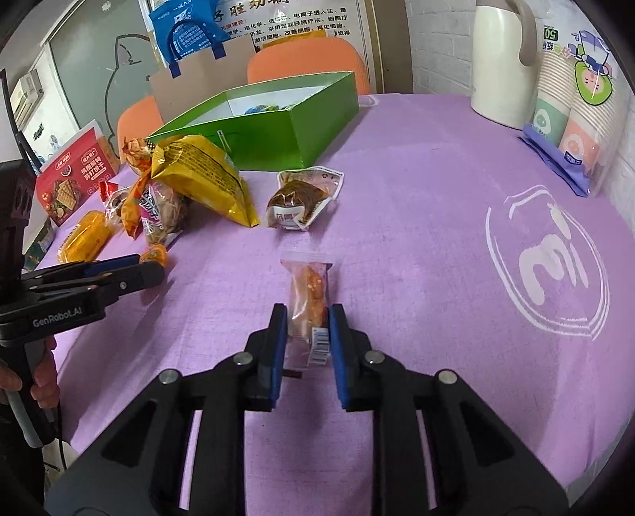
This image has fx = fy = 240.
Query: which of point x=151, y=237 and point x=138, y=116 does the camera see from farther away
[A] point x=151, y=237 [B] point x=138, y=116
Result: [B]
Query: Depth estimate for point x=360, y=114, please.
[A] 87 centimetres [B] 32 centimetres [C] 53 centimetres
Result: [B]
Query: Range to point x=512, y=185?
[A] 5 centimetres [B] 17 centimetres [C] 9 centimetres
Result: [B]
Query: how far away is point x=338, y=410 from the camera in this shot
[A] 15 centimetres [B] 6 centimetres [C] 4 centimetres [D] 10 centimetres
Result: [D]
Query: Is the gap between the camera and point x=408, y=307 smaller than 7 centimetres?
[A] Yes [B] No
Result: [B]
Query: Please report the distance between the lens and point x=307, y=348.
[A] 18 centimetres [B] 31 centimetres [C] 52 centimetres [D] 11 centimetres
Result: [D]
